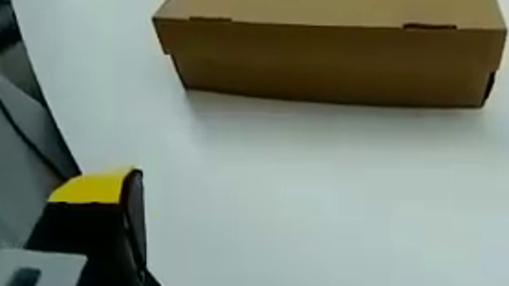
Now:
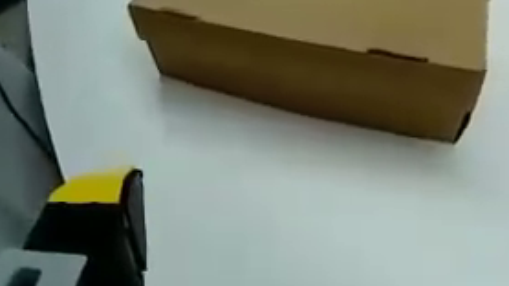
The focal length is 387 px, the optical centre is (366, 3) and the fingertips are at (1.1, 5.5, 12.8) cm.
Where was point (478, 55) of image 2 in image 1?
[497, 18]
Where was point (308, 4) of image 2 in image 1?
out of view
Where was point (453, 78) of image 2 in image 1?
[479, 41]
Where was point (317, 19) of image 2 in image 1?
[346, 7]
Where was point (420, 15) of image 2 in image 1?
out of view
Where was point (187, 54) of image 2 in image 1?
[214, 61]
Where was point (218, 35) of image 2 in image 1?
[249, 35]
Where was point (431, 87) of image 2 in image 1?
[458, 53]
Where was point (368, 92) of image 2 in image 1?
[400, 68]
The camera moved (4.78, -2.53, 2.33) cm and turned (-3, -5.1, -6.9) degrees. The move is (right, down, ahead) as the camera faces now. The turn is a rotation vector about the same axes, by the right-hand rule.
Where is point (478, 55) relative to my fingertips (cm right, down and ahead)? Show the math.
Same point in image 1: (497, 18)
Lens distortion: small
With the camera's turn undone = (497, 18) rotated by (3, 5.1, 6.9) degrees = (535, 16)
Shift in x = 535 - 478 = 57 px
Pixels from centre = 535 - 366 = 169 px
Depth = (focal length · move right - pixels from centre · move ahead) / shift = (387 · 4.78 - 169 · 2.33) / 57 = (1849.86 - 393.77) / 57 = 1456.09 / 57 = 25.5 cm
Right of the camera ≈ 7.7 cm
Down from the camera ≈ 3.6 cm
Offset = (right, down, depth) - fingertips = (7.7, 3.6, 25.5) - (1.1, 5.5, 12.8) = (6.6, -1.9, 12.7) cm
Between the fingers? no
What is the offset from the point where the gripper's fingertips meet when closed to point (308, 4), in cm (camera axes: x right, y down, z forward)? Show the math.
Same point in image 1: out of view, so can't triangulate
Depth ≈ 29.9 cm
Right of the camera = (x - centre x) · depth / focal length = (308 - 366) · 29.9 / 387 = -4.5 cm
Down from the camera = (y - centre y) · depth / focal length = (4 - 3) · 29.9 / 387 = 0.1 cm
Offset = (right, down, depth) - fingertips = (-4.5, 0.1, 29.9) - (1.1, 5.5, 12.8) = (-5.6, -5.4, 17.1) cm
Between the fingers? no
